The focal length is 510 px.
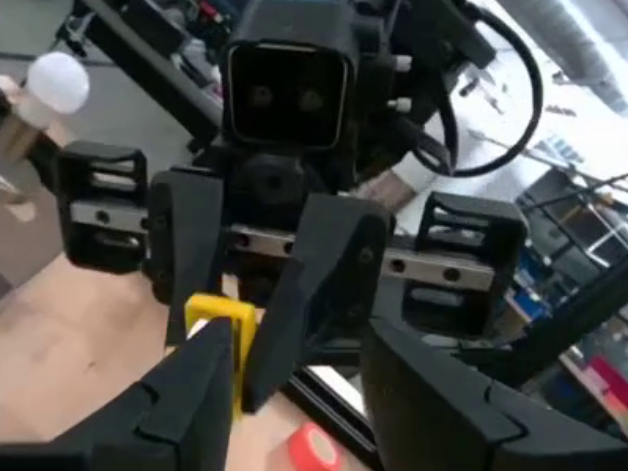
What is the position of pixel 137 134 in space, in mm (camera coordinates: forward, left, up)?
(3093, 1108, 633)

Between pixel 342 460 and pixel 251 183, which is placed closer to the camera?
pixel 251 183

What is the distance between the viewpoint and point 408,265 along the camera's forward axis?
0.20 meters

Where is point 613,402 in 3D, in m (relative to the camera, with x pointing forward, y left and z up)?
(3.827, -2.073, -1.173)

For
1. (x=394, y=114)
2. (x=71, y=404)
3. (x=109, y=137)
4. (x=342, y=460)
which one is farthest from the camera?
(x=109, y=137)

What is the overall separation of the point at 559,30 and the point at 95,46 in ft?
13.35

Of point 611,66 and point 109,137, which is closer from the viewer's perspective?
point 109,137

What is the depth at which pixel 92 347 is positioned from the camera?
0.42 meters

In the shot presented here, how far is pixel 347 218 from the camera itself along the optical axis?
7.05 inches

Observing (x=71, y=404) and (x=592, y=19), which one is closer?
(x=71, y=404)

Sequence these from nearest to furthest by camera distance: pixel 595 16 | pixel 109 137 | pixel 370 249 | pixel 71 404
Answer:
1. pixel 370 249
2. pixel 71 404
3. pixel 109 137
4. pixel 595 16

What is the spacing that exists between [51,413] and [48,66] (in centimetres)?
31.1

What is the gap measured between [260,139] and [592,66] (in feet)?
14.93

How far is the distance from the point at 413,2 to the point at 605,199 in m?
4.69

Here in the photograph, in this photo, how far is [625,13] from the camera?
3889mm

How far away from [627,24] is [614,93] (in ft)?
1.55

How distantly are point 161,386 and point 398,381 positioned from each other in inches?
1.54

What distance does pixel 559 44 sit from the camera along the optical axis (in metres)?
4.12

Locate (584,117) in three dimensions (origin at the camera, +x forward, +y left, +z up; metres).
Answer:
(4.246, -2.070, 0.911)

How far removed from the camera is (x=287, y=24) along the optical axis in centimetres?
19.0

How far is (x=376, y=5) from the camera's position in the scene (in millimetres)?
246

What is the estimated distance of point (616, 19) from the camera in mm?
3921

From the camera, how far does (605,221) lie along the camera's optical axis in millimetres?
4408
